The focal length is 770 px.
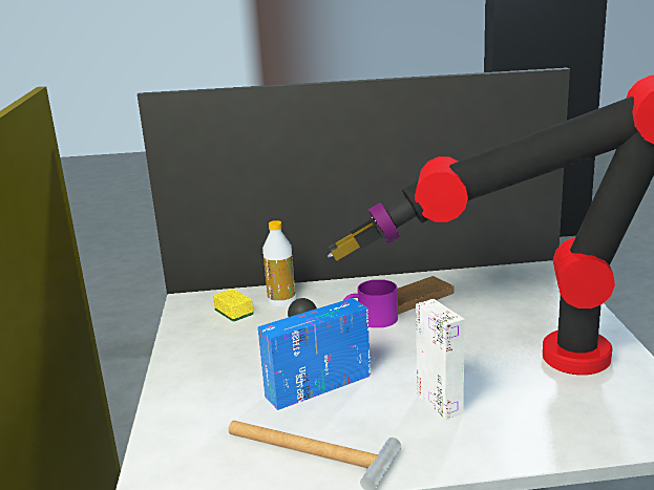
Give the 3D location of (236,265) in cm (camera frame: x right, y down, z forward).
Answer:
(-23.0, 5.4, 198.2)

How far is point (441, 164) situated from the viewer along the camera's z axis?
1514 mm

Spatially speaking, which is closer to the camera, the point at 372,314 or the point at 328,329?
the point at 328,329

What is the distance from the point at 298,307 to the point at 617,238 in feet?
2.244

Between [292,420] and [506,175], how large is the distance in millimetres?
601

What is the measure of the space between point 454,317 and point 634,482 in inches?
45.25

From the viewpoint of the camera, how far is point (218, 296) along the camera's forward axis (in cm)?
180.8

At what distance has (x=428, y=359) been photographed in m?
1.369

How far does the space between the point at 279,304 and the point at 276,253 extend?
0.132 meters

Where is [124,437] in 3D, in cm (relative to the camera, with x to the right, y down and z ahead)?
(-63.9, 60.8, 246.9)

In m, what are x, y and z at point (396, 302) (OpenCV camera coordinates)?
(0.154, 0.129, 1.704)

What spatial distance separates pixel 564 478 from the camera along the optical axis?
1.215 metres

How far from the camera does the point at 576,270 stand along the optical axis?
4.585 ft

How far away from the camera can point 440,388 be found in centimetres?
135.3

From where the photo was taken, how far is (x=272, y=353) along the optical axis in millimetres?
1380

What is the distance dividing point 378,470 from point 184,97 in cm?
101.6

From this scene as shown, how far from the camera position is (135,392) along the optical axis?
2.709 m

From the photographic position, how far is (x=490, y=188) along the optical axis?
1.461 metres

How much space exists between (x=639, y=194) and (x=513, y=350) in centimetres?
41.8

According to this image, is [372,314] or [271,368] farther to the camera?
[372,314]
